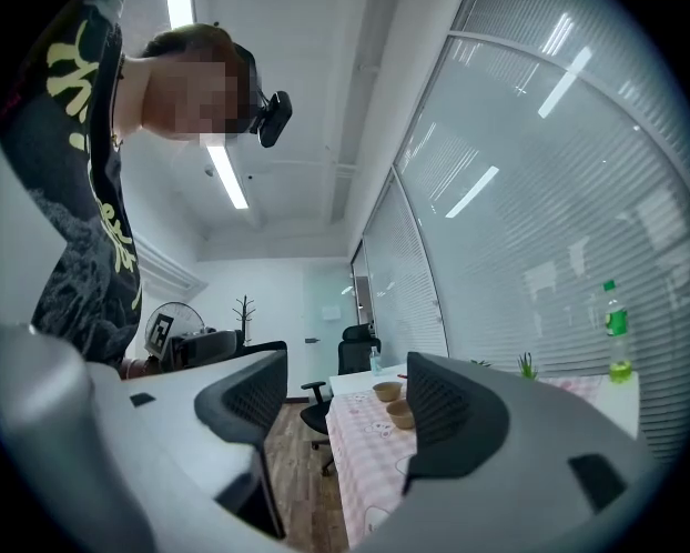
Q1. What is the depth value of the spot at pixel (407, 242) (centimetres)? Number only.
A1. 120.4

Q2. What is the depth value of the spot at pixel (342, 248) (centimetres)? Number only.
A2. 331.0

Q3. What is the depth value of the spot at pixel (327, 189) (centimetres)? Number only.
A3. 267.1

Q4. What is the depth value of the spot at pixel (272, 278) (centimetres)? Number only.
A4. 284.3

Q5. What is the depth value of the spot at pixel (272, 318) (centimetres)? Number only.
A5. 257.5

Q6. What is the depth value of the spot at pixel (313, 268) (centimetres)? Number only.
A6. 304.8

